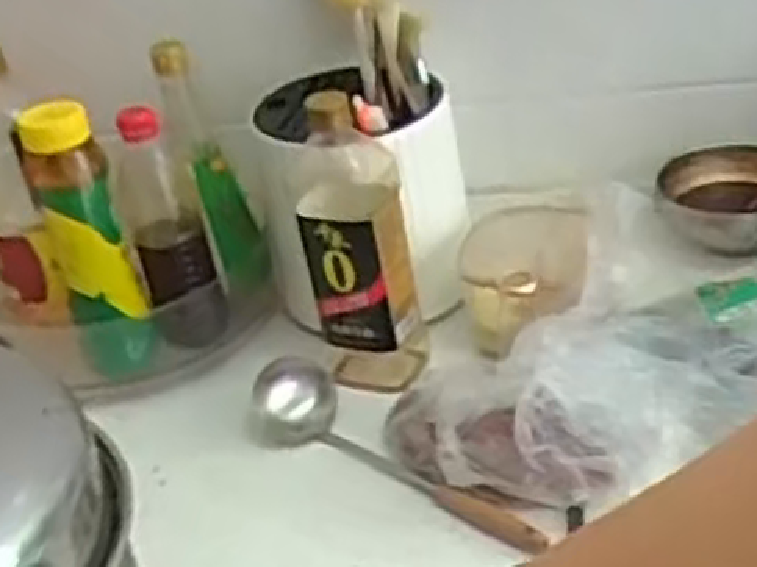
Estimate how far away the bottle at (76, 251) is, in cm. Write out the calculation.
Opposite edges: (40, 101), (129, 369)
Real span ≈ 24.2 cm
Span in pixels = √((129 - 40)² + (369 - 101)²) = 282 px
Focal length ≈ 1200 px
Depth = focal length × real span / span in pixels = 1200 × 24.2 / 282 = 103.0 cm
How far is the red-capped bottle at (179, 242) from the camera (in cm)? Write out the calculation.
Opposite edges: (126, 106), (202, 347)
Real span ≈ 22.1 cm
Span in pixels = √((202 - 126)² + (347 - 106)²) = 253 px
Depth = focal length × real span / span in pixels = 1200 × 22.1 / 253 = 104.8 cm
